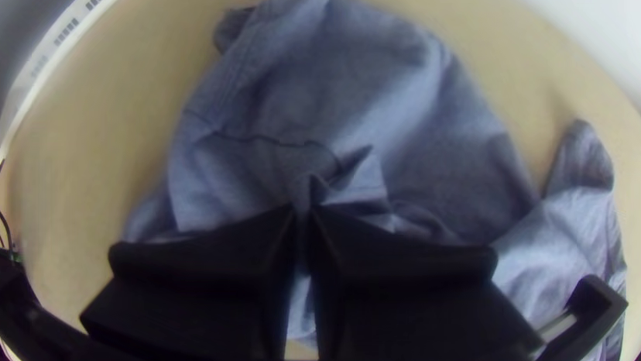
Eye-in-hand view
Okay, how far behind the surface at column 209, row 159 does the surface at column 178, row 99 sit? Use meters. 0.062
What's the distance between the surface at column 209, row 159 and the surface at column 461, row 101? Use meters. 0.154
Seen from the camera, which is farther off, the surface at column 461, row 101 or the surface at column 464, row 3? surface at column 464, row 3
